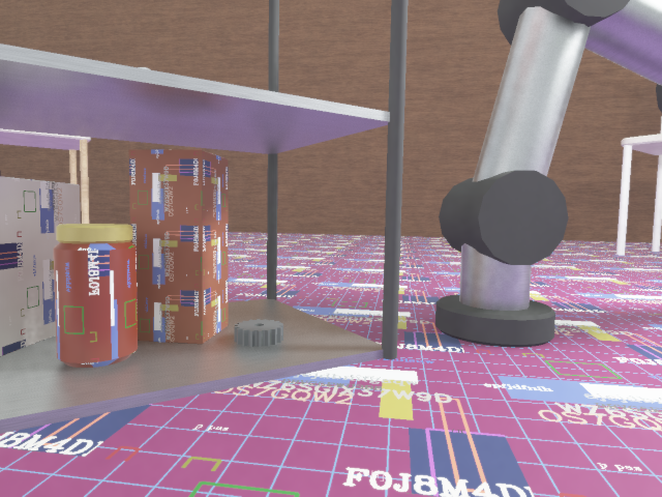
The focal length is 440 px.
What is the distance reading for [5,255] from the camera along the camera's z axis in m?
0.394

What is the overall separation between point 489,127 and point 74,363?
0.497m

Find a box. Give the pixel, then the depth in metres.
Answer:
(179, 243), 0.433 metres

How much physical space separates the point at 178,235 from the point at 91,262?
0.091m

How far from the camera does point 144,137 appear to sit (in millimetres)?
530

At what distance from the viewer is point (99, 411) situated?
304 millimetres

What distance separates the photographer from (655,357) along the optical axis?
0.452 meters

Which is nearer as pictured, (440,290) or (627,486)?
(627,486)

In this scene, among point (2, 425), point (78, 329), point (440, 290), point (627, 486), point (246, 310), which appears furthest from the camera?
point (440, 290)

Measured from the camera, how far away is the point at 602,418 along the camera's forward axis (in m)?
0.312

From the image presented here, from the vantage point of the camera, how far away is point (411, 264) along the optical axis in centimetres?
127.1

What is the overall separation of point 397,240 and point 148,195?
0.249 meters

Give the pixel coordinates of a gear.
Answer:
[259, 332]

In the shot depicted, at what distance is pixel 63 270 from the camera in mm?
357

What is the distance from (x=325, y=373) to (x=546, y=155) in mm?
347

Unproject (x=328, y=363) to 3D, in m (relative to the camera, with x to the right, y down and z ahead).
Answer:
(-0.002, 0.105, 0.401)

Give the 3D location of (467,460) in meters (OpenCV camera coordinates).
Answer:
(0.079, 0.123, 0.255)

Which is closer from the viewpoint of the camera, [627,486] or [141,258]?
[627,486]

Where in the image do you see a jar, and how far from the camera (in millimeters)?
(95, 294), 360 millimeters

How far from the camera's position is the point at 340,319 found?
59.2 cm
